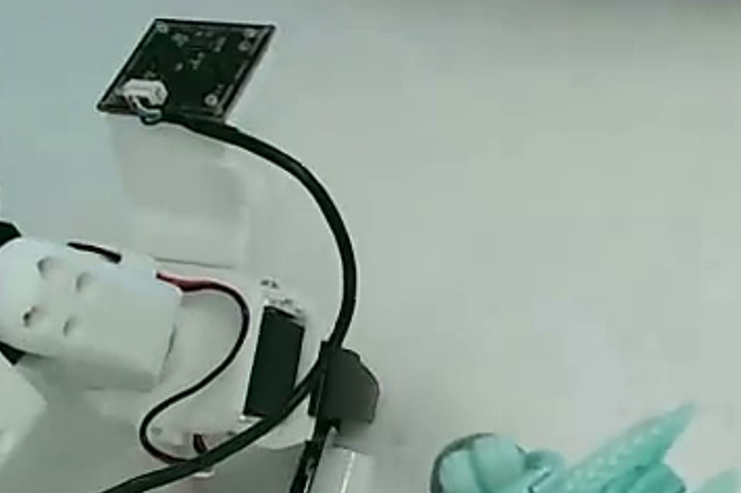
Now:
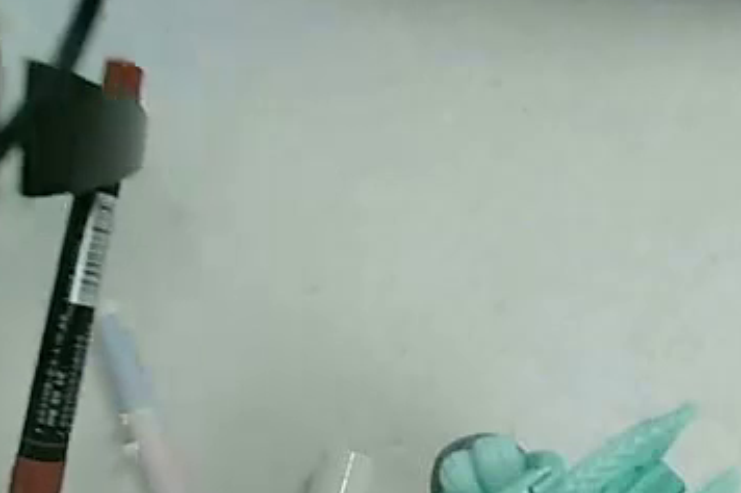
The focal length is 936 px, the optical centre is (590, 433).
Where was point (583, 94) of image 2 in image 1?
[585, 96]
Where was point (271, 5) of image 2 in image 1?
[274, 6]
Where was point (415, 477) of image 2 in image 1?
[415, 477]
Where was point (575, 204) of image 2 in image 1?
[577, 206]
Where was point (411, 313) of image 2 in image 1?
[413, 313]
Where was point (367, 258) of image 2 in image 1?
[369, 259]
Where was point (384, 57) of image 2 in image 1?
[386, 58]
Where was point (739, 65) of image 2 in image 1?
out of view
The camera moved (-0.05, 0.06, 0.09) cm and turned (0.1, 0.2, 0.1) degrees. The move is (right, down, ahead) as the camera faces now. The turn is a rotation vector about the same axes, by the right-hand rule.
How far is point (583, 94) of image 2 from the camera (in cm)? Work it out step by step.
In image 1: (585, 96)
Lens distortion: small
With the camera's turn undone = (585, 96) rotated by (-0.1, -0.2, -0.1) degrees = (581, 98)
Disparity in y = 98 − 94 = 4 px, too small to triangulate
Depth by eye ≈ 32.8 cm
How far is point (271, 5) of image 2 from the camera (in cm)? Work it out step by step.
In image 1: (274, 6)
Lens distortion: small
With the camera's turn undone = (274, 6) rotated by (-0.1, -0.2, -0.1) degrees = (270, 8)
Disparity in y = 8 − 5 = 3 px, too small to triangulate
Depth by eye ≈ 34.2 cm
